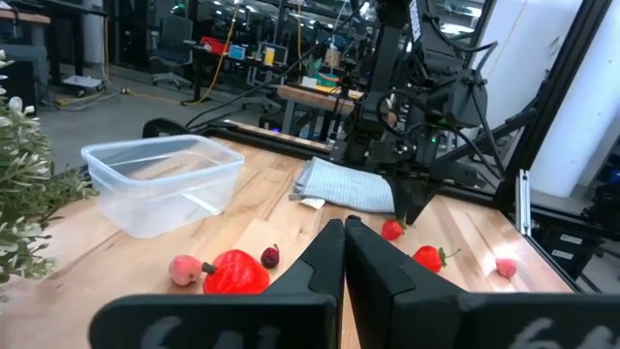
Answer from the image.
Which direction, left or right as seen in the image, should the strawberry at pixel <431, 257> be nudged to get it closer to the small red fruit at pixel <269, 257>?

Left.

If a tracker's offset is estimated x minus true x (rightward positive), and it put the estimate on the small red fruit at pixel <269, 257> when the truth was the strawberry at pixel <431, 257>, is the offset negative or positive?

Negative.

